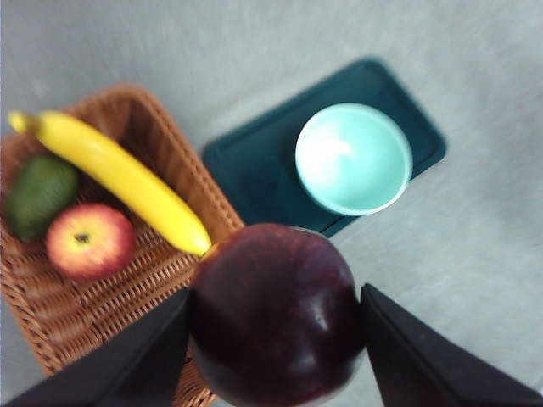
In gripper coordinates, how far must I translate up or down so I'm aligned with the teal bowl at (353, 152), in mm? down 30 millimetres
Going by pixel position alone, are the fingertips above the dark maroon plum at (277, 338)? yes
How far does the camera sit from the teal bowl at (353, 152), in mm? around 452 millimetres
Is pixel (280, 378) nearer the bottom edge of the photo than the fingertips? yes
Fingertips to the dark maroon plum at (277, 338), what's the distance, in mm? around 24 millimetres
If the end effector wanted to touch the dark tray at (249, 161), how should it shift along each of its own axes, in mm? left 33 millimetres; down 37 millimetres; forward 325 millimetres
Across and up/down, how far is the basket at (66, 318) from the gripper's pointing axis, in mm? left 189 millimetres; down 145 millimetres
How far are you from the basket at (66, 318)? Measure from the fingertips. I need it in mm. around 299 millimetres
